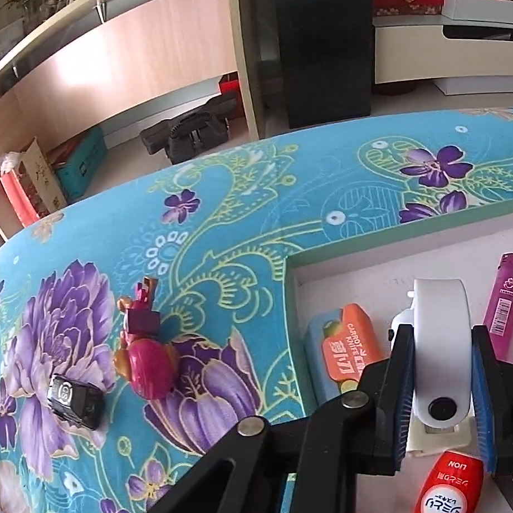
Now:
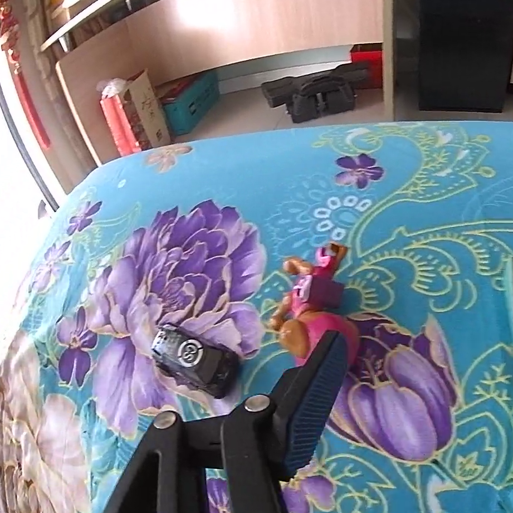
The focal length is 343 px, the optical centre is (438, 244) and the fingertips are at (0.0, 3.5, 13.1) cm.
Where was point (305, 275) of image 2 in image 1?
[127, 310]
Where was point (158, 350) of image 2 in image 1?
[50, 398]
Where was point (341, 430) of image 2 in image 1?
[177, 442]
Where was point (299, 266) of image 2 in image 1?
[124, 303]
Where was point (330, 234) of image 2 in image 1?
[157, 270]
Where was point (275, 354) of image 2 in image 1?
[125, 385]
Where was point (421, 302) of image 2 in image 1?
[226, 317]
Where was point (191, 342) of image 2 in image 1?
[65, 384]
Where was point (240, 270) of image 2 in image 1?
[98, 317]
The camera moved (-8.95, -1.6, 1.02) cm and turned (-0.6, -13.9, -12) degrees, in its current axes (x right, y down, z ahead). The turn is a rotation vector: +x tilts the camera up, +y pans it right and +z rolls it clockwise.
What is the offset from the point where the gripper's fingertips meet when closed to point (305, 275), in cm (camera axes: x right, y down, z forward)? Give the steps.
Same point in image 1: (127, 310)
Lens distortion: too large to triangulate
Depth ~ 18.3 cm
Right of the camera ~ -7.5 cm
Down from the camera ~ 1.7 cm
Offset = (right, down, depth) - fingertips = (-7.5, 1.7, 18.3) - (0.0, 3.5, 13.1) = (-7.5, -1.8, 5.2) cm
Between the fingers? no
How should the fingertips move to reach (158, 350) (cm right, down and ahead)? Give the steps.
Same point in image 1: (50, 398)
Lens distortion: too large to triangulate
Depth ~ 15.8 cm
Right of the camera ~ -18.1 cm
Down from the camera ~ 6.8 cm
Offset = (right, down, depth) - fingertips = (-18.1, 6.8, 15.8) - (0.0, 3.5, 13.1) = (-18.1, 3.3, 2.7) cm
Between the fingers? no
